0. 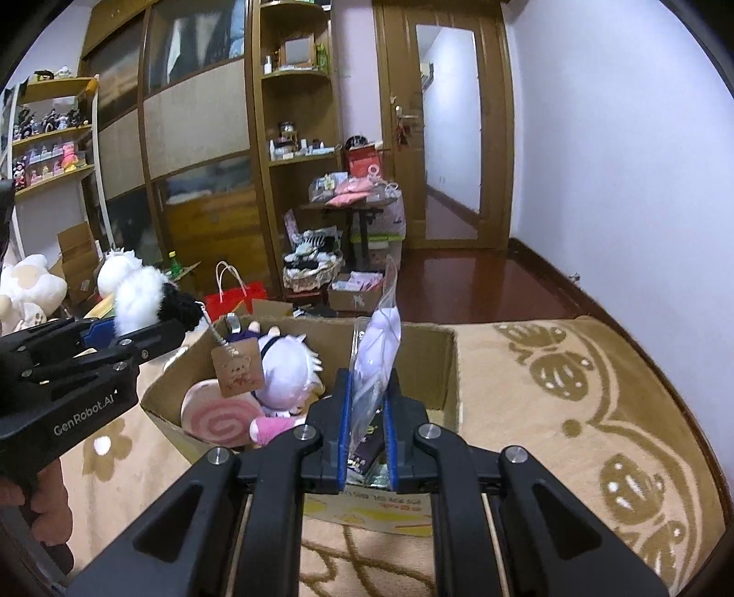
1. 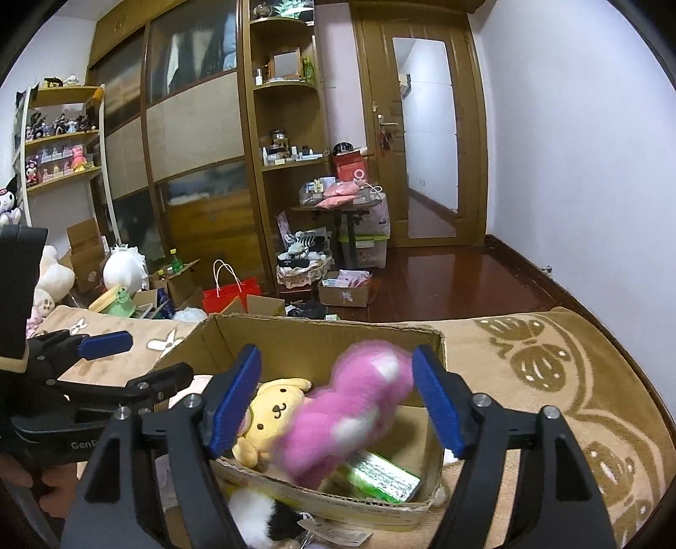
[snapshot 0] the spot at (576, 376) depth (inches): 11.4
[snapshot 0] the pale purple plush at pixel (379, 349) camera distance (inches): 4.3
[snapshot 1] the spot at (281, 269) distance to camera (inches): 50.1
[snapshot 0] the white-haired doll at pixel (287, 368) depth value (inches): 9.3
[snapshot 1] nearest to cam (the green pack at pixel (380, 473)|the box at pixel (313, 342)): green pack
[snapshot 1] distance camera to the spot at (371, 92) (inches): 57.2
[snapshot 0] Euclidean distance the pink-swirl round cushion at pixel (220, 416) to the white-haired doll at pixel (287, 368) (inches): 3.0
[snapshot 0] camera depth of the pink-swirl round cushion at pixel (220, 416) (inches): 8.1
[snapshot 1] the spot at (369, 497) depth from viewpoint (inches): 5.4
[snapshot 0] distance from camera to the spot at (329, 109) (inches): 47.1
